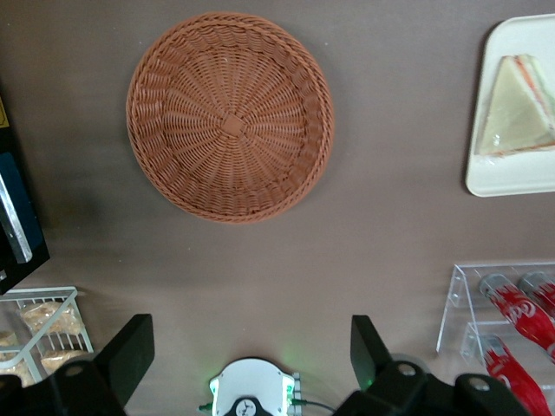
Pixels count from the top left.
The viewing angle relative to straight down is 23°.
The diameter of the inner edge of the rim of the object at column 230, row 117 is 27.4cm.
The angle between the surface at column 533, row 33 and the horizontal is 2°.
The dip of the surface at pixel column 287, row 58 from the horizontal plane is 66°.
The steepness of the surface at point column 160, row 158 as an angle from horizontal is 59°.
